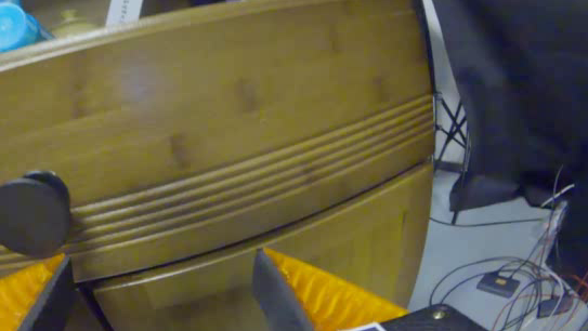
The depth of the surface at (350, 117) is 214 mm.
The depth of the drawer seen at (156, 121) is 155 mm.
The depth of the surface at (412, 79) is 239 mm.
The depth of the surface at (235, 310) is 213 mm.
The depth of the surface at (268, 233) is 208 mm.
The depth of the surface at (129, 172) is 155 mm.
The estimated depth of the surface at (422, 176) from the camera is 265 mm.
